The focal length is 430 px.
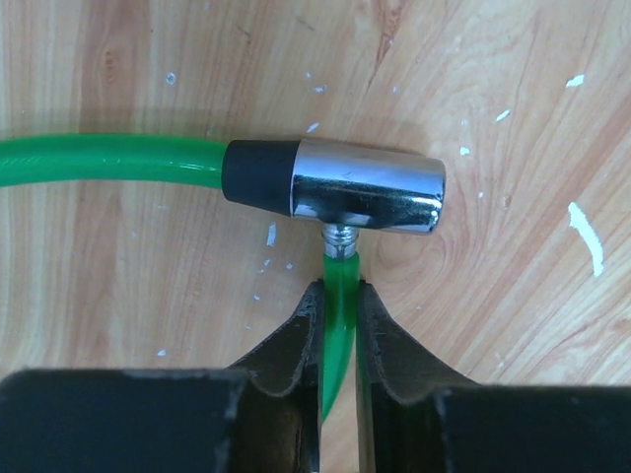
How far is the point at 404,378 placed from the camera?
0.070 m

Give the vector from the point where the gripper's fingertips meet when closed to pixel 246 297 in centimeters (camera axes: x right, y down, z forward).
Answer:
(-3.4, 0.3, 0.6)

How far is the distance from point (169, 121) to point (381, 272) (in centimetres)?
8.2

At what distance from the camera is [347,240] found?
128mm

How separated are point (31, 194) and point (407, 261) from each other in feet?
0.398

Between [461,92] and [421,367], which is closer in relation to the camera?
[421,367]

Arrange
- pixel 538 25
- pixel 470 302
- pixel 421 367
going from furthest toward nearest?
pixel 470 302, pixel 538 25, pixel 421 367

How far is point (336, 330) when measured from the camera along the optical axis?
13.8 centimetres

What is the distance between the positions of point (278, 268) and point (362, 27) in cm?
8.0

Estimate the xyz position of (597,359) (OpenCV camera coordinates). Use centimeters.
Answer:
(11.6, 5.0, 16.5)

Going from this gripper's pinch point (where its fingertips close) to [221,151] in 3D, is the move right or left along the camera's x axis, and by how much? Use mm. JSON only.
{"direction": "left", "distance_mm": 36}

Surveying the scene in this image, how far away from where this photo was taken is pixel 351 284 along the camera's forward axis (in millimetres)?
136

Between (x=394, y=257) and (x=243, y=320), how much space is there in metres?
0.061

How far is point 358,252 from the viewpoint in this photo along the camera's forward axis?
143 mm

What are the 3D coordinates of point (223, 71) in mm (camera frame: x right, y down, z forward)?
(-24, -44, 117)

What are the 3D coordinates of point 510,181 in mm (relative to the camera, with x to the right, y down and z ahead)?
(61, -17, 129)

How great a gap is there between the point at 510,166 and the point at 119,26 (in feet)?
0.376

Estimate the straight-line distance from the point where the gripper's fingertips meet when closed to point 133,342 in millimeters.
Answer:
84

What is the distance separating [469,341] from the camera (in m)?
0.162

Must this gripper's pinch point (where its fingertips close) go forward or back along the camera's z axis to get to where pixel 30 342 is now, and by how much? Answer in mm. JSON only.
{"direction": "forward", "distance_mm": 20}

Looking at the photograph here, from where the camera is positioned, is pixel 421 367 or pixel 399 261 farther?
pixel 399 261

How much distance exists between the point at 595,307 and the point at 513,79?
0.095 meters

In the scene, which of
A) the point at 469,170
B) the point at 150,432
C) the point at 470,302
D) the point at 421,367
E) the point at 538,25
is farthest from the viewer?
the point at 470,302

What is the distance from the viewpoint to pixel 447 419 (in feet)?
0.104

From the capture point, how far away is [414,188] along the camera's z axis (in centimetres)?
10.9

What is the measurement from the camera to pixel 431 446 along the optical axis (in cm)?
3.5
